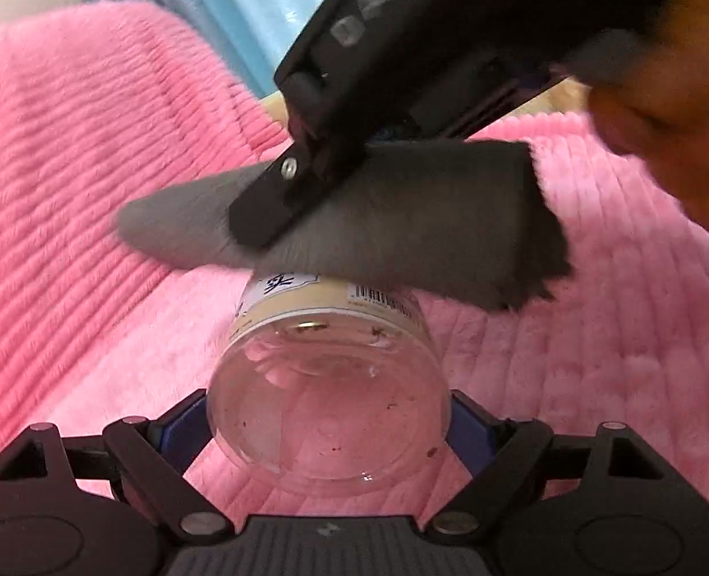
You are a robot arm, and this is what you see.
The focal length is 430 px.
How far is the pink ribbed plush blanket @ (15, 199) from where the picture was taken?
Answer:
Around 12.4 inches
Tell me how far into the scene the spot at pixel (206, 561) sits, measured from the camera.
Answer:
Around 2.0 inches
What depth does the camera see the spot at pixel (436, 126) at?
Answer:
Around 5.3 inches
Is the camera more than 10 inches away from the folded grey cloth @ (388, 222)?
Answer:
No
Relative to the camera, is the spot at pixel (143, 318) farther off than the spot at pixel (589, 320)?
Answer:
Yes
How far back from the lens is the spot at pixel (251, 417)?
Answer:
Around 4.7 inches
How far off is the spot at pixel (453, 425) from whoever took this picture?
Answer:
Around 4.8 inches
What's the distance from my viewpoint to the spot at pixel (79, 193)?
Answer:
Around 15.2 inches
